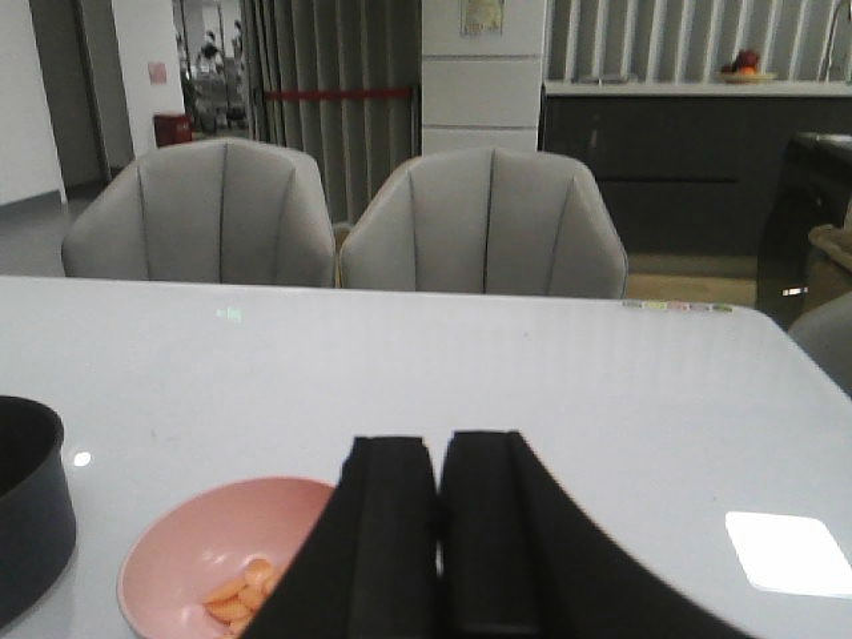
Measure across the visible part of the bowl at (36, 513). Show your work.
True span ≈ 12.8 cm
Edge pixels: (37, 402), (37, 598)
Span in the image = 598 - 402 = 196 px
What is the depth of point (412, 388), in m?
0.657
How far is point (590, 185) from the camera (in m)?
1.124
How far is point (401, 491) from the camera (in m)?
0.095
